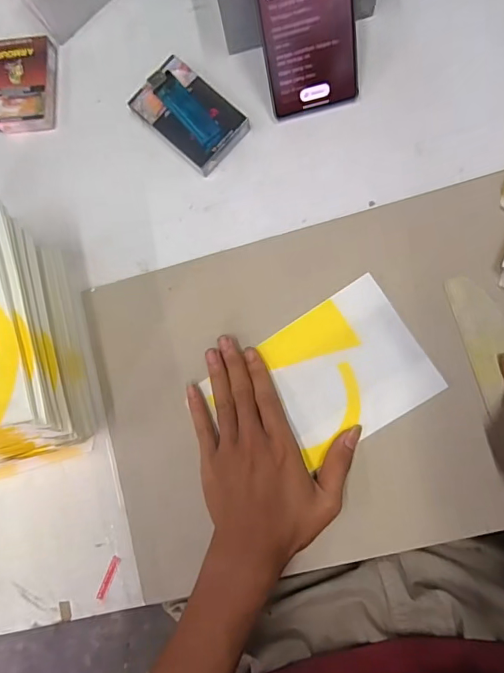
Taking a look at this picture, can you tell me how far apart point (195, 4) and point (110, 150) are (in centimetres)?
16.5

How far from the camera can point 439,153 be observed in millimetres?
403

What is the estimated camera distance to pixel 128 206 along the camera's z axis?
1.413 ft

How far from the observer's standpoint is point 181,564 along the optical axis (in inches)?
15.27

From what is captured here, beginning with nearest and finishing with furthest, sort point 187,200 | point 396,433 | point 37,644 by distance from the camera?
1. point 396,433
2. point 187,200
3. point 37,644

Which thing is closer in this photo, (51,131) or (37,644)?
(51,131)

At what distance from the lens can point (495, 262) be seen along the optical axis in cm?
37.9

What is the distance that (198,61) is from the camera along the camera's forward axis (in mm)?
436

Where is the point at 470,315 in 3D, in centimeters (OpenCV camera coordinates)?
(18.3, -1.8, 38.1)

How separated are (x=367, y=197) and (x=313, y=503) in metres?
0.27

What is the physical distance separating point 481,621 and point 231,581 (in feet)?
0.86

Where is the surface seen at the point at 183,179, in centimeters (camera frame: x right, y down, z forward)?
(-6.5, -14.7, 42.4)

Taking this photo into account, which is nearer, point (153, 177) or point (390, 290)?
point (390, 290)

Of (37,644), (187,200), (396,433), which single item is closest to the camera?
(396,433)

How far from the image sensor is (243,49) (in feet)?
1.40

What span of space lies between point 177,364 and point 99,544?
179mm

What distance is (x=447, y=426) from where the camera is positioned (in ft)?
1.24

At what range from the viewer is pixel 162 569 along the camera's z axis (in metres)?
0.39

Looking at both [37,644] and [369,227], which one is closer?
[369,227]

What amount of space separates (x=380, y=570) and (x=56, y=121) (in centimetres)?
54.4

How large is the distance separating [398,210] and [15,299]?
32.2cm

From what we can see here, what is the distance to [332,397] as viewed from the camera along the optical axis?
0.39 metres

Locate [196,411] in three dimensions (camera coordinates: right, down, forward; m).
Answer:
(-0.049, 0.066, 0.390)
